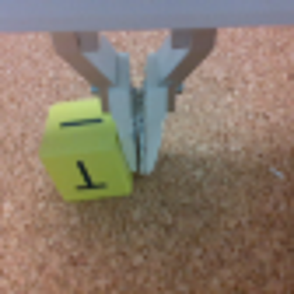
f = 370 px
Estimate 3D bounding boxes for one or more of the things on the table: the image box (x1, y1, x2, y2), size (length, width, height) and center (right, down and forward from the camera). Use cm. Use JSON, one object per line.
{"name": "yellow cube", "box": [38, 98, 133, 200], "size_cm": [3.4, 3.2, 3.7], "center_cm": [-2.6, 0.2, 17.6]}

